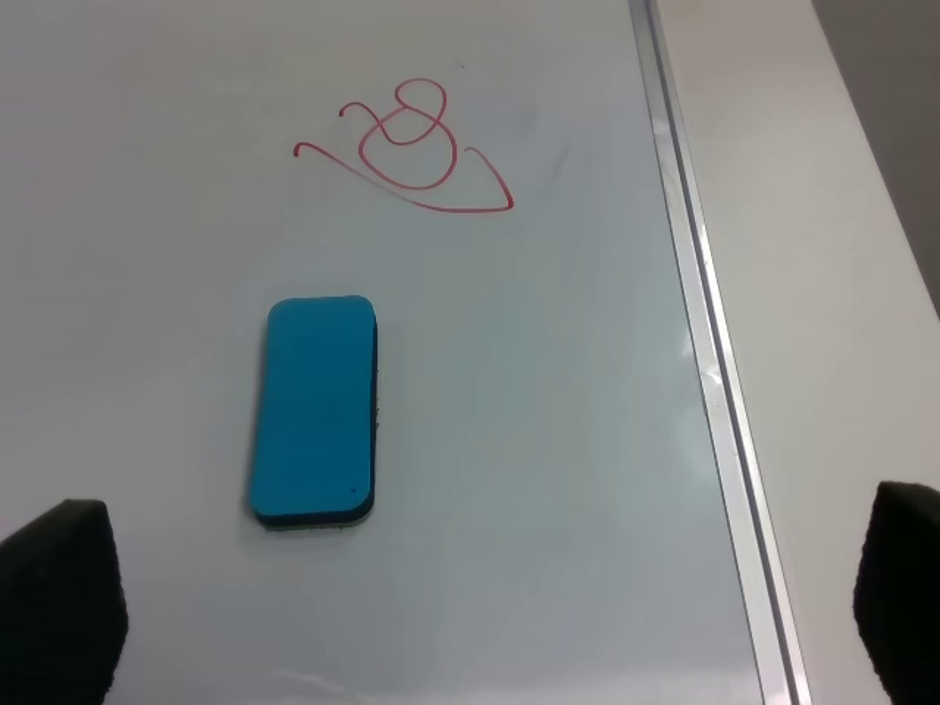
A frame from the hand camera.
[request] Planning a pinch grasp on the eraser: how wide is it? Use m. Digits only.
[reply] 0.060
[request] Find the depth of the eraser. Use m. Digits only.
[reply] 0.450
